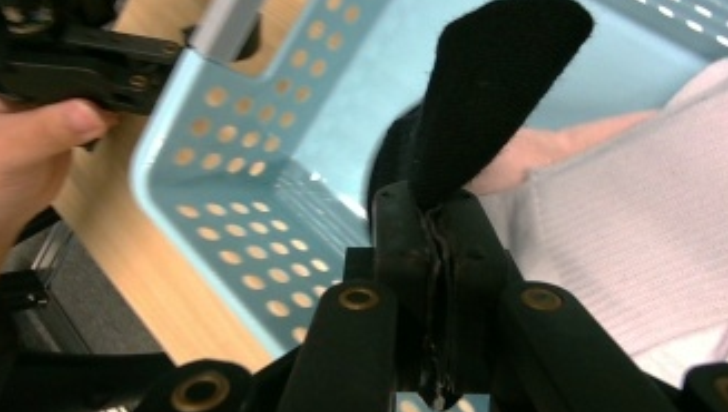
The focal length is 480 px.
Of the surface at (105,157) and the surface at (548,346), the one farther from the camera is the surface at (105,157).
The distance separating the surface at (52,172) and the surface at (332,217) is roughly 15.8 centimeters.
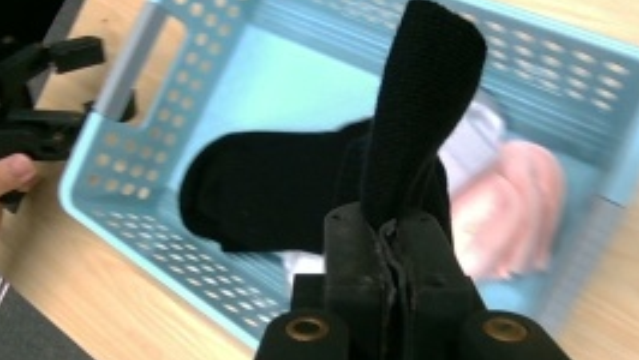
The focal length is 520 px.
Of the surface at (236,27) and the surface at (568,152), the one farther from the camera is the surface at (236,27).
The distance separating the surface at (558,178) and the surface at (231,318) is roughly 19.7 centimeters.
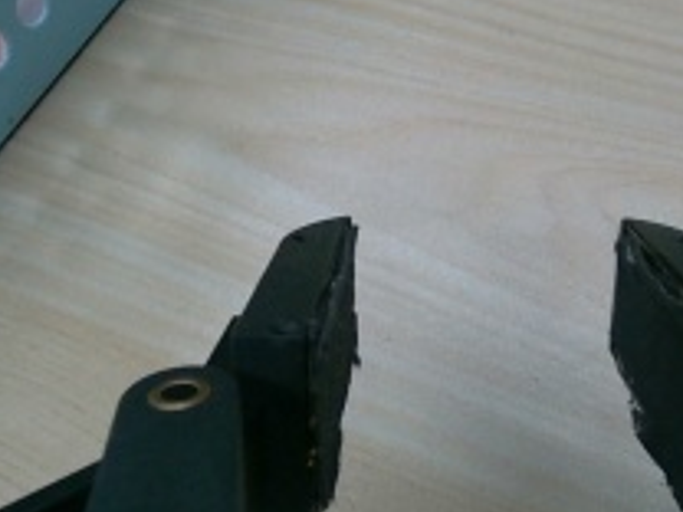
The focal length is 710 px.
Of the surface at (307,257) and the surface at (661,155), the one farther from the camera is the surface at (661,155).
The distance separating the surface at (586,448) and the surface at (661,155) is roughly 7.1 centimeters.
